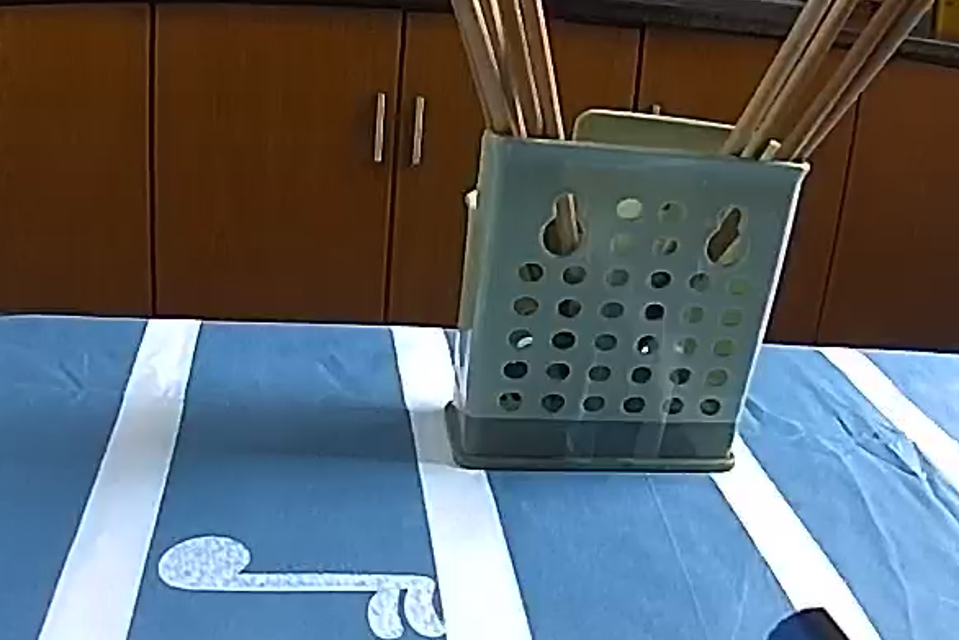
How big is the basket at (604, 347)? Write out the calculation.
True size ≈ 15.7 cm
Edge pixels: (611, 468), (643, 116)
Size in the image = √((643 − 611)² + (468 − 116)²) = 353 px
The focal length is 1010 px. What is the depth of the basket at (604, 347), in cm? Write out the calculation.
Depth = focal length × true size ÷ size in the image = 1010 × 15.7 ÷ 353 = 44.9 cm
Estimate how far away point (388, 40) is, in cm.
148.7
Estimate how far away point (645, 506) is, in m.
0.406
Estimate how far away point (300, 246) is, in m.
1.611
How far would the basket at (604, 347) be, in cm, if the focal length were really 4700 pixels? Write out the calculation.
Depth = focal length × true size ÷ size in the image = 4700 × 15.7 ÷ 353 = 209.0 cm
